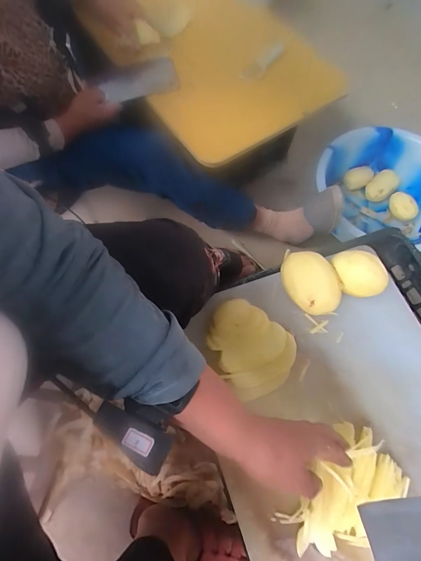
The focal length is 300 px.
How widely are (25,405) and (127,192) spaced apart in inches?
20.45

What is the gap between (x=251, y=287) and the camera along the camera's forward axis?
48.2cm

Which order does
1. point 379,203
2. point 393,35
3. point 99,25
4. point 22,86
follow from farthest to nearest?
1. point 393,35
2. point 379,203
3. point 99,25
4. point 22,86

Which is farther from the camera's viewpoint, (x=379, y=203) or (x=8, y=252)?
(x=379, y=203)

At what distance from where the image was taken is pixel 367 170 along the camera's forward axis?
863 millimetres

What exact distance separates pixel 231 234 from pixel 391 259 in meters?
0.37

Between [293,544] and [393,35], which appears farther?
[393,35]

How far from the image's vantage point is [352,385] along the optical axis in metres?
0.43

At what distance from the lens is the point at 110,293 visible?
23.8 centimetres

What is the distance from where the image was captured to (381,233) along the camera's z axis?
54.1 cm

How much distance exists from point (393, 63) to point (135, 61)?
98.1cm

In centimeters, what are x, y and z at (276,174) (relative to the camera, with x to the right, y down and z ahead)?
(20.5, -32.9, 92.2)

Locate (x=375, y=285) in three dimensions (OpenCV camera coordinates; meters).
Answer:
(0.243, 0.007, 0.437)

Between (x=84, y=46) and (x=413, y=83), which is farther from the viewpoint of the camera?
(x=413, y=83)

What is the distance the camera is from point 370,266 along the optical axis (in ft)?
1.41

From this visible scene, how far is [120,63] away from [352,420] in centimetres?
89.9

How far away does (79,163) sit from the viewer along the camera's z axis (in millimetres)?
612

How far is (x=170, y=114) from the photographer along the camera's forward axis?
75.4 cm

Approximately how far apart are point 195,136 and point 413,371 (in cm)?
75.4

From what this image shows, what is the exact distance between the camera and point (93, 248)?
0.788 ft

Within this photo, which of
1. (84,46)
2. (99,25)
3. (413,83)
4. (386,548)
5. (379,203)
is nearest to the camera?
(386,548)

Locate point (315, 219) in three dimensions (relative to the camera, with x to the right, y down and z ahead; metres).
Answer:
(0.233, -0.136, 0.661)

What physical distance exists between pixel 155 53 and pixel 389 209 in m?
0.73
